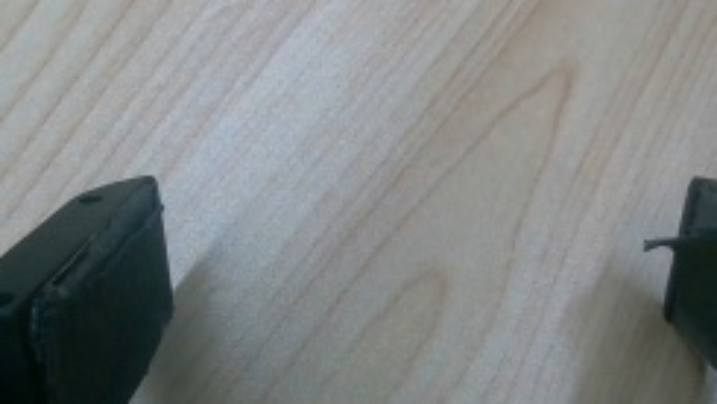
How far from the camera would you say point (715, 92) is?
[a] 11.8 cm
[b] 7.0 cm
[a]
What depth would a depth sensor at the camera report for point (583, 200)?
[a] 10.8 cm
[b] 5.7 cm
[a]
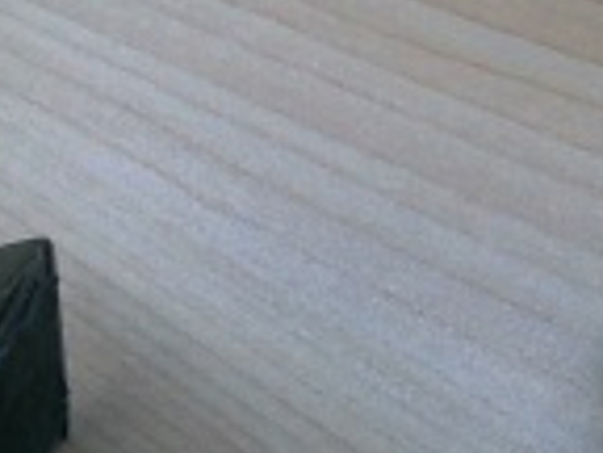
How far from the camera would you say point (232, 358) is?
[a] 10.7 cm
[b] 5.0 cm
[a]
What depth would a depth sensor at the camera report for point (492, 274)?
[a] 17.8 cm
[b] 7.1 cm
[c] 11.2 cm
[c]
